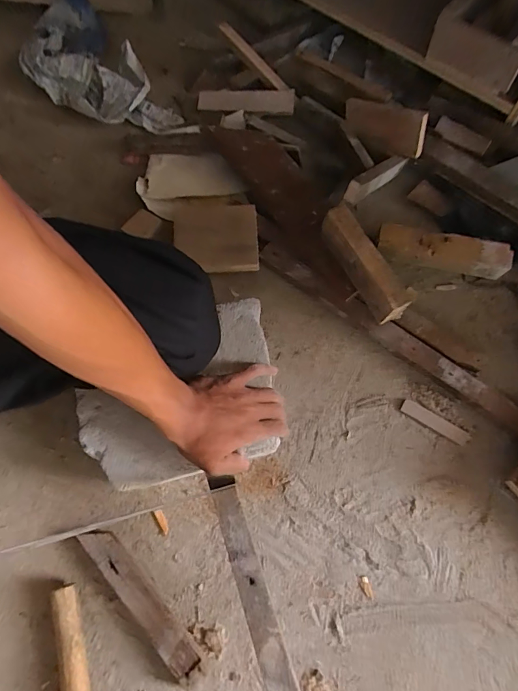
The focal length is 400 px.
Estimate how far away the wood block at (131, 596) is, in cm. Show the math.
Edges: (93, 531), (191, 671)
Actual size ~ 19.8 cm
Size in the image = sqrt((191 - 93)**2 + (671 - 531)**2) = 171 px
Distance = focal length * actual size / size in the image = 400 * 19.8 / 171 = 46.3 cm
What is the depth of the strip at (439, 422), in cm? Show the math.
Edges: (402, 404), (467, 441)
Actual size ~ 10.3 cm
Size in the image = sqrt((467 - 402)**2 + (441 - 404)**2) = 75 px
Distance = focal length * actual size / size in the image = 400 * 10.3 / 75 = 54.9 cm
